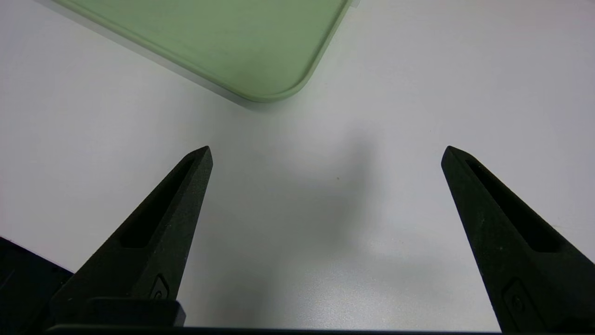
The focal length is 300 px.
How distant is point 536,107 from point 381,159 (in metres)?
0.136

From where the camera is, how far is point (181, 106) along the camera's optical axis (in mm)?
203

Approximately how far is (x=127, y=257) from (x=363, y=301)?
157mm

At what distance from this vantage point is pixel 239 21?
8.58 inches

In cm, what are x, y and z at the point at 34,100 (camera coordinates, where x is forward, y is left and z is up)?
(19.4, 17.2, 4.5)

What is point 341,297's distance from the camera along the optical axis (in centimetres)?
18.9

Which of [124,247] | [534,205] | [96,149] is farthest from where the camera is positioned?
[534,205]

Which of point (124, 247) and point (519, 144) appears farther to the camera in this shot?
point (519, 144)

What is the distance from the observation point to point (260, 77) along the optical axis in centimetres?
21.1

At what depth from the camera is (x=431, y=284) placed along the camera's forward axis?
0.643 ft

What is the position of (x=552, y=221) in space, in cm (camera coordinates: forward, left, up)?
(21.4, -18.1, -3.7)

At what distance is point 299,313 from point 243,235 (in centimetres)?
5.9

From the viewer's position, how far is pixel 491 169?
0.218 meters

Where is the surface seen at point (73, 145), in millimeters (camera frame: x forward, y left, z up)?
(191, 145, 15)

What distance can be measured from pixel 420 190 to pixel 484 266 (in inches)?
5.01

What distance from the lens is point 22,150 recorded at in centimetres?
18.7

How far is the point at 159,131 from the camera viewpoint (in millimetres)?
198

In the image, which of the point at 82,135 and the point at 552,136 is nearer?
the point at 82,135

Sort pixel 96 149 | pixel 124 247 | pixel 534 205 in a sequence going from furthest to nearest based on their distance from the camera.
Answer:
pixel 534 205, pixel 96 149, pixel 124 247

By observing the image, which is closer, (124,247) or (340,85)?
(124,247)

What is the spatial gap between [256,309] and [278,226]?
0.051 m

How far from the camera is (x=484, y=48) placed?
23.9cm

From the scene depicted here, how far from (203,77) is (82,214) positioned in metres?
0.116
